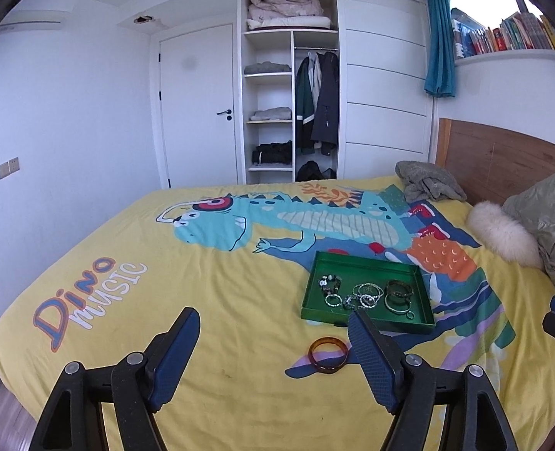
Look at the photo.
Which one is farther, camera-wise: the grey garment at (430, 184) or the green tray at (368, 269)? grey garment
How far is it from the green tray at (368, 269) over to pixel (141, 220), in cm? 93.4
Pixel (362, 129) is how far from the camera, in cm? 153.0
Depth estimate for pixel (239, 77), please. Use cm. 146.1
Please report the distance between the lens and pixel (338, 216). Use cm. 91.6
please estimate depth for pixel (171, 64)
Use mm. 1895
